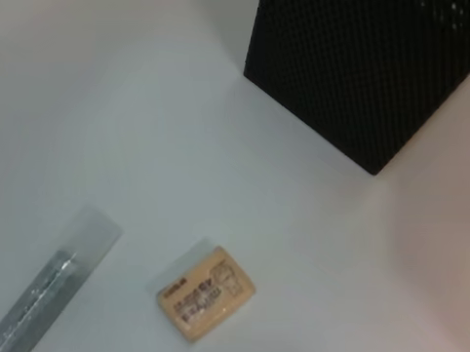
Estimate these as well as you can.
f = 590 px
Width of the eraser seen at x=208, y=293 please. Answer in centimetres. Don't use digits. Two centimetres.
What is the true length of the eraser seen at x=208, y=293, not its size in pixels (centimetres)? Don't use digits. Three centimetres.
